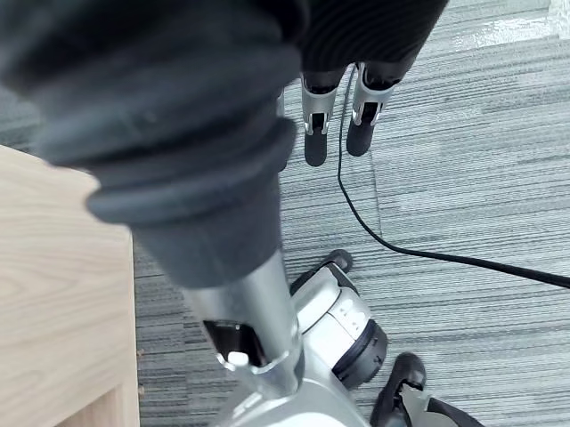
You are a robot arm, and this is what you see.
farther from camera (pixel (194, 273) vs the light-wood panel at (53, 294))	light-wood panel at (53, 294)
farther from camera (pixel (520, 325) vs pixel (357, 58))	pixel (520, 325)
farther from camera (pixel (489, 221) vs pixel (277, 244))	pixel (489, 221)
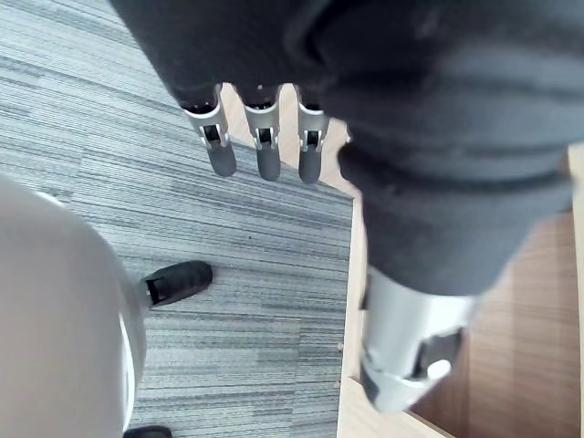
farther from camera (pixel (559, 96) vs pixel (541, 259))	pixel (541, 259)
farther from camera (pixel (151, 202) vs pixel (431, 226))	pixel (151, 202)
farther from camera (pixel (218, 86) vs pixel (287, 35))	pixel (218, 86)
